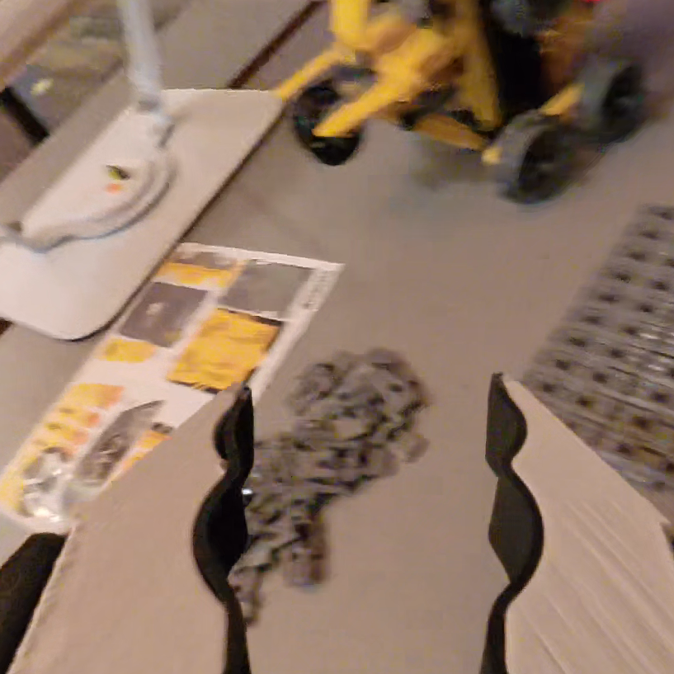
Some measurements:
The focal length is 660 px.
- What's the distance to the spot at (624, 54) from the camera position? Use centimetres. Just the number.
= 38.2
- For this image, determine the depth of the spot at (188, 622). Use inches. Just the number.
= 2.9
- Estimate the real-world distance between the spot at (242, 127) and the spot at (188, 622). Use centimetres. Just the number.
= 44.9
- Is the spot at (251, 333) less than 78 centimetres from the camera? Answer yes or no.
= yes
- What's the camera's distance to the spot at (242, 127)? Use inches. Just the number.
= 19.3
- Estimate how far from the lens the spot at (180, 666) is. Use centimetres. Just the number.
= 6.9
